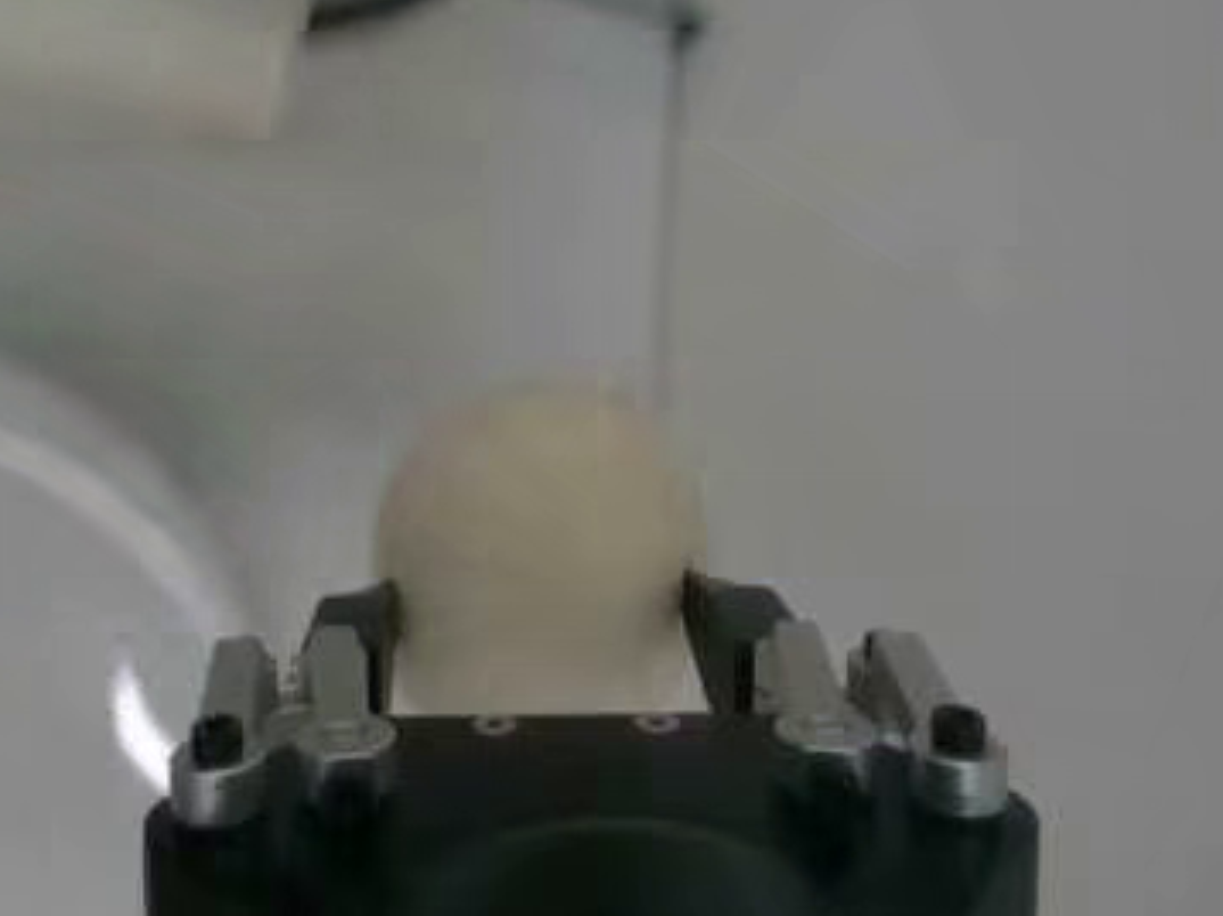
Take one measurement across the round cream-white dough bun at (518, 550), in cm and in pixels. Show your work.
Actual size ≈ 6.8 cm
Endpoints: (377, 550), (698, 550)
Size in the image = 698 - 377 = 321 px
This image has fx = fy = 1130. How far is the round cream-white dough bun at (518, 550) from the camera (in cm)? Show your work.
Distance = focal length × actual size / size in the image = 1130 × 6.8 / 321 = 23.9 cm
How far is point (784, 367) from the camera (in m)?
0.598
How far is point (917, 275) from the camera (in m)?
0.655
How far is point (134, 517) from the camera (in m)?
0.405
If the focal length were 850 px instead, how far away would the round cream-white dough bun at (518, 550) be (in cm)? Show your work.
Distance = focal length × actual size / size in the image = 850 × 6.8 / 321 = 18.0 cm
